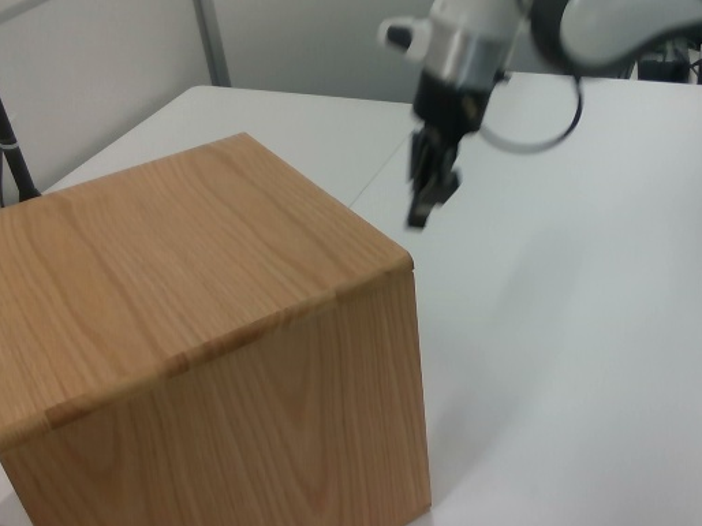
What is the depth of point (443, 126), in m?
0.826
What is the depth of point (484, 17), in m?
0.763
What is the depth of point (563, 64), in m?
0.711
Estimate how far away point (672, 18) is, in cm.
68.4
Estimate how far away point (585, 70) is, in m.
0.709
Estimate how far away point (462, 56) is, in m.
0.781
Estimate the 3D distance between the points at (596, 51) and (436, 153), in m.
0.209
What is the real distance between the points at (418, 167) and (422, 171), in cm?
0.9
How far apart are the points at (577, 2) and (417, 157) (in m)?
0.266
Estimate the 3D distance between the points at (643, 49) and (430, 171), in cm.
25.3
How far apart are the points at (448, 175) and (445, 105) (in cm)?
6.8
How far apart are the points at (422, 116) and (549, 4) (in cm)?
18.9
